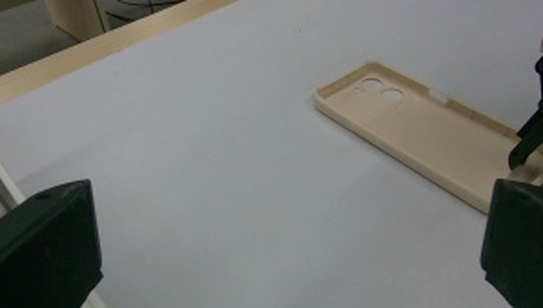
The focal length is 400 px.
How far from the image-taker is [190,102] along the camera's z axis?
342 millimetres

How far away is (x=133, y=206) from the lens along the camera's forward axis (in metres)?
0.255

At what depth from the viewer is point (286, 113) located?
0.327 meters

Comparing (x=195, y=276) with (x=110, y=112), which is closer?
(x=195, y=276)

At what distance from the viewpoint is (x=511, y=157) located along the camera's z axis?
261 millimetres

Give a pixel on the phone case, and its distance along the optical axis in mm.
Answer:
(427, 133), 303 mm

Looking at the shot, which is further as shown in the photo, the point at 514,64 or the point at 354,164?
the point at 514,64

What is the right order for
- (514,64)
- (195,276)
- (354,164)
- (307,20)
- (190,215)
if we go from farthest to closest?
(307,20) > (514,64) > (354,164) > (190,215) > (195,276)

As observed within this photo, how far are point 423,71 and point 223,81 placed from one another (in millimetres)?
184

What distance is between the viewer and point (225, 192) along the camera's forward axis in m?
0.264

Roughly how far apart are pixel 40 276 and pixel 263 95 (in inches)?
11.49

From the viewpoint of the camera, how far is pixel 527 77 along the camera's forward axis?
356 mm

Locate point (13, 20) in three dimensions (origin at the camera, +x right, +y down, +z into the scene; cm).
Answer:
(-140.9, -72.7, 211.5)

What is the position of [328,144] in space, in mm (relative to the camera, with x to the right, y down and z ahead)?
(43, -7, 299)

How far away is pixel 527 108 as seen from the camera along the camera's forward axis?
324mm

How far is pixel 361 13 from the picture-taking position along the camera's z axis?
460mm

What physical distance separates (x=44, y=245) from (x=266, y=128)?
0.823 ft

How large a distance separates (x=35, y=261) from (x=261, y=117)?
0.871 ft
